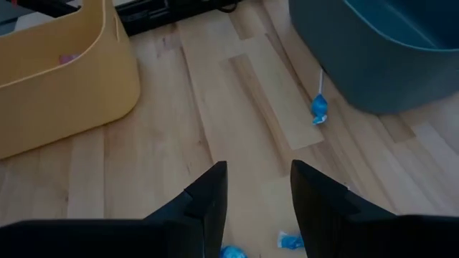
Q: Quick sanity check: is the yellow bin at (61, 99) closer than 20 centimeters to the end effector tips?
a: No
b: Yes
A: a: No
